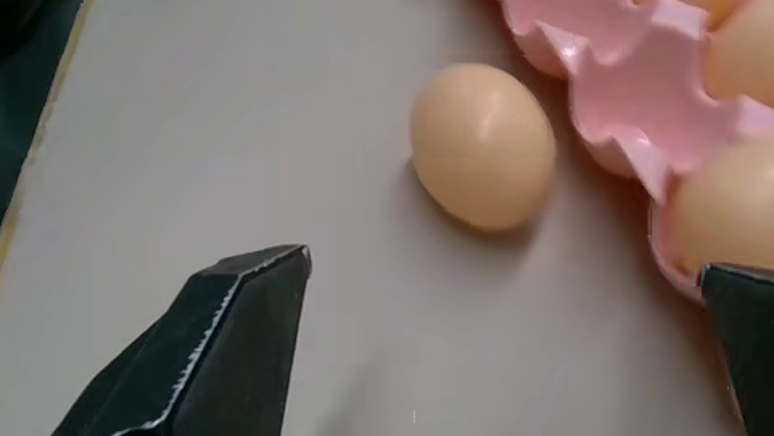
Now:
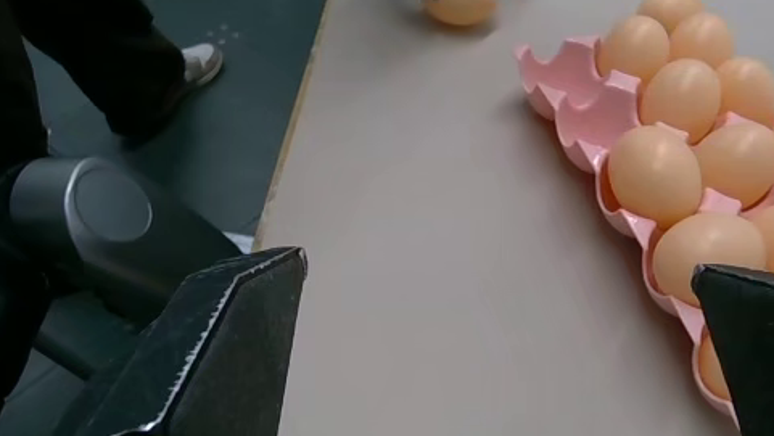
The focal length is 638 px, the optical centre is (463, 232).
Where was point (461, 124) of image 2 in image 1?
[356, 6]
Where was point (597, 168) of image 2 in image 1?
[571, 68]
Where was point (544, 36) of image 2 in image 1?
out of view
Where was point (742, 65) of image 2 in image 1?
out of view
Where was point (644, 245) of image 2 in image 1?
[656, 194]
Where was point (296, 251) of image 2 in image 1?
on the gripper
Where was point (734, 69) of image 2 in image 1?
out of view
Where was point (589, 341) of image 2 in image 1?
[572, 352]
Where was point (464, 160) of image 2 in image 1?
[362, 62]
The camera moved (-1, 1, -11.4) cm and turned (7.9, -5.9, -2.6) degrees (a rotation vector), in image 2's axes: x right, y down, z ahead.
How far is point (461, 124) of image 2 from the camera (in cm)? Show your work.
In image 1: (356, 6)
Lens distortion: small
With the camera's turn undone = (356, 6) rotated by (-7.9, 5.9, 2.6) degrees = (433, 100)
Disparity in x = 433 - 461 = -28 px
Pixels from centre = 433 - 463 = -30 px
Depth = (focal length * move right - pixels from centre * move ahead) / disparity = (638 * (-1) - (-30) * (-11.4)) / (-28) = (-638 - 342) / (-28) = -980 / (-28) = 35.0 cm
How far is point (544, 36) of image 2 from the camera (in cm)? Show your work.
In image 1: out of view, so can't triangulate
Estimated depth ~ 41.3 cm
